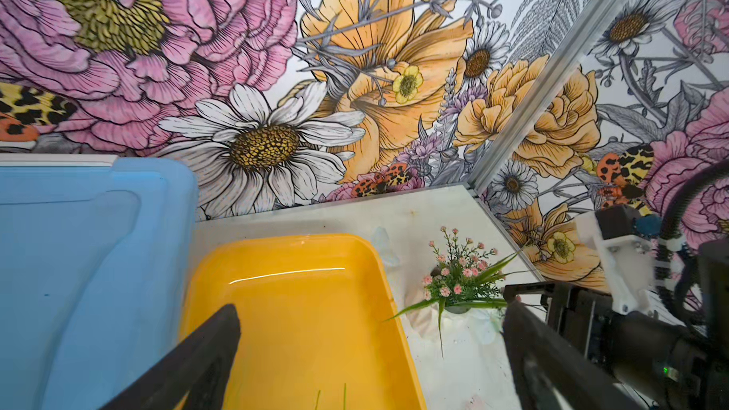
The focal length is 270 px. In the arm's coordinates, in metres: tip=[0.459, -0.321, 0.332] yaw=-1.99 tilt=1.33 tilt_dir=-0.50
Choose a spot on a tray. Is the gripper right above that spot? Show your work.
Tray: pixel (323, 349)
Where the gripper would land: (314, 408)
Gap right in the image ≈ 0.024 m
Gap up in the image ≈ 0.086 m
Image right, in the arm's axes = (cos(yaw), sin(yaw)) = (cos(-1.99), sin(-1.99)) = (-0.407, -0.913)
Image up, in the arm's axes = (-sin(yaw), cos(yaw)) = (0.913, -0.407)
Move = gap right × image right + gap up × image up = 0.024 × (-0.407, -0.913) + 0.086 × (0.913, -0.407) = (0.069, -0.057) m
New position = tip + move = (0.459, -0.321) + (0.069, -0.057) = (0.528, -0.378) m
Length of the move = √(0.069² + (-0.057)²) = 0.089 m
Lined up (within 0.02 m)? 0.089 ≥ 0.02, so no
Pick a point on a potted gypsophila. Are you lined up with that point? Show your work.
Potted gypsophila: pixel (461, 282)
Where the gripper would land: (314, 408)
Gap right in the image ≈ 0.180 m
Gap up in the image ≈ 0.135 m
Image right, in the arm's axes = (cos(yaw), sin(yaw)) = (cos(-1.99), sin(-1.99)) = (-0.407, -0.913)
Image up, in the arm's axes = (-sin(yaw), cos(yaw)) = (0.913, -0.407)
Move = gap right × image right + gap up × image up = 0.180 × (-0.407, -0.913) + 0.135 × (0.913, -0.407) = (0.050, -0.219) m
New position = tip + move = (0.459, -0.321) + (0.050, -0.219) = (0.509, -0.540) m
Length of the move = √(0.050² + (-0.219)²) = 0.225 m
Lined up (within 0.02 m)? 0.225 ≥ 0.02, so no
